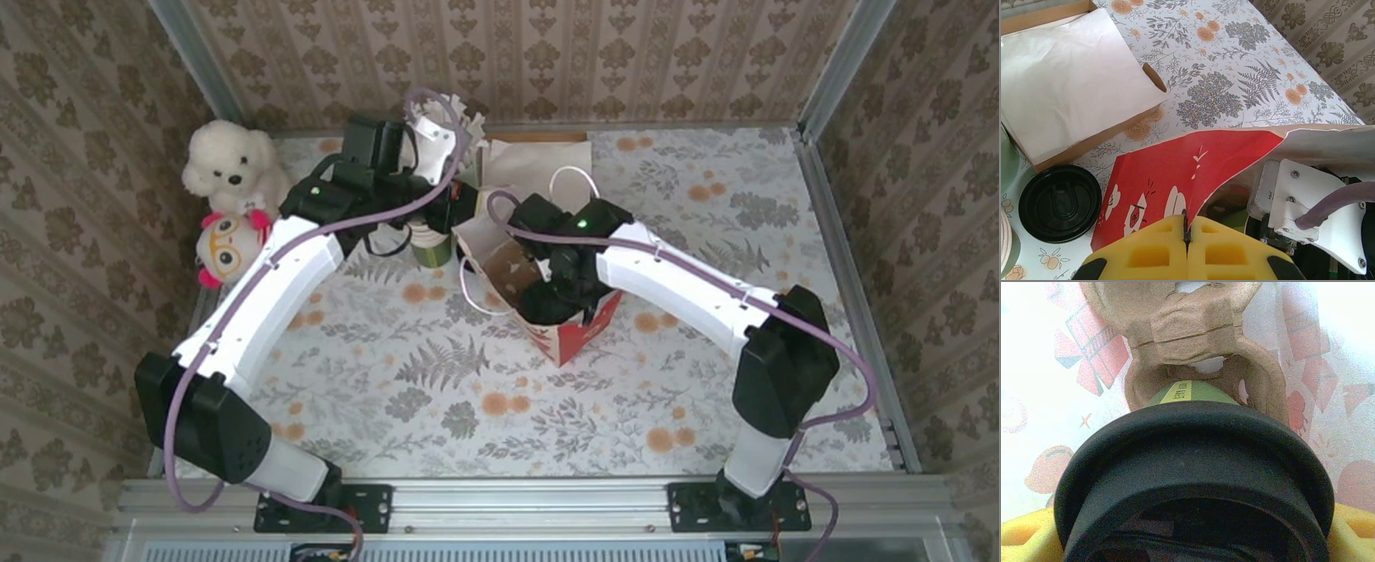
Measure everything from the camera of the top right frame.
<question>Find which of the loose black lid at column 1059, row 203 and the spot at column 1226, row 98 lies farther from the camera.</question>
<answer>spot at column 1226, row 98</answer>
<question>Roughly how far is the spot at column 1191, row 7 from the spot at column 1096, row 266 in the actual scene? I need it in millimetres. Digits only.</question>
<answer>614</answer>
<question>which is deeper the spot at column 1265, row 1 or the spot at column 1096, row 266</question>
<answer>spot at column 1265, row 1</answer>
